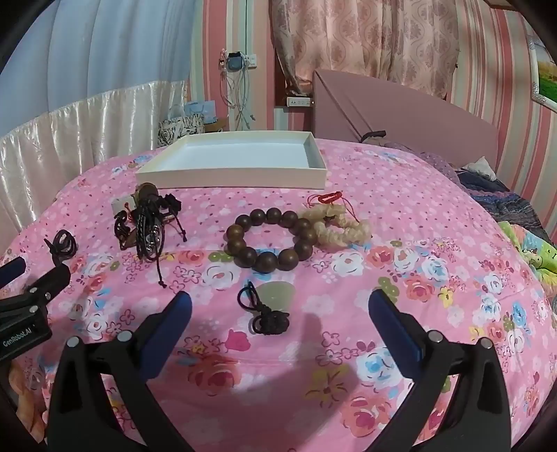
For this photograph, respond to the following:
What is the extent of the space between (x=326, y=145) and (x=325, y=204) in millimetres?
303

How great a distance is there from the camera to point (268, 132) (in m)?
0.493

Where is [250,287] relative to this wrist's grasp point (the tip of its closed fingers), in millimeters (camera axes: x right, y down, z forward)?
(-26, 13, 47)

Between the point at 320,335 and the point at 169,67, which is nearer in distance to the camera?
the point at 320,335

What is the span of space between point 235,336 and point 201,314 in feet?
0.114

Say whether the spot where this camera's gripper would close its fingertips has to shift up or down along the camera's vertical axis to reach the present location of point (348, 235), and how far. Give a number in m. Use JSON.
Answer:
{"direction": "up", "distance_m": 0.030}

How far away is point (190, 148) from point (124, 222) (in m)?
0.329

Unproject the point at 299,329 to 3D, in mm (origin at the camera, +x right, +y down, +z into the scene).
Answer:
(16, 77, 150)

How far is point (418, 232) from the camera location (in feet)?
0.791

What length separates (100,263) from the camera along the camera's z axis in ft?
0.625

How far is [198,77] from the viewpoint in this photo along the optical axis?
103.0 cm

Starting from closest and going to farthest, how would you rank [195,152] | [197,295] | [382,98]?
[197,295] → [195,152] → [382,98]

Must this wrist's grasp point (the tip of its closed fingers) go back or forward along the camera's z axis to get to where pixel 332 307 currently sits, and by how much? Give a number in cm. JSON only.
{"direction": "forward", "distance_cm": 3.6}

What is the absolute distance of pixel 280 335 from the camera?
5.76 inches

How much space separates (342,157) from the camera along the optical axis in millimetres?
423

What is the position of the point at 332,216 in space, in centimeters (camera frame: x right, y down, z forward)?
(6.1, -1.4, 24.1)

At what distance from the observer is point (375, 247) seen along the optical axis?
0.221 m

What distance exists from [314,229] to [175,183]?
24.4 cm

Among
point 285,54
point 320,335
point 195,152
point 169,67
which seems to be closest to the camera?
point 320,335

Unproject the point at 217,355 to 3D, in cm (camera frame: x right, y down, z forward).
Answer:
(-4.4, 9.1, 13.0)

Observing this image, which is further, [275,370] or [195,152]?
[195,152]

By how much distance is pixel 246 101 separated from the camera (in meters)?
1.159

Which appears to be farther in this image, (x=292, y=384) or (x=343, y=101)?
(x=343, y=101)

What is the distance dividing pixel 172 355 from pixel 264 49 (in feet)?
4.697

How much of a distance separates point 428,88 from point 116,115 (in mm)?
1899

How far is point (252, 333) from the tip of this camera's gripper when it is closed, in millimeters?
50

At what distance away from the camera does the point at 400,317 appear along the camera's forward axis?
0.075 meters
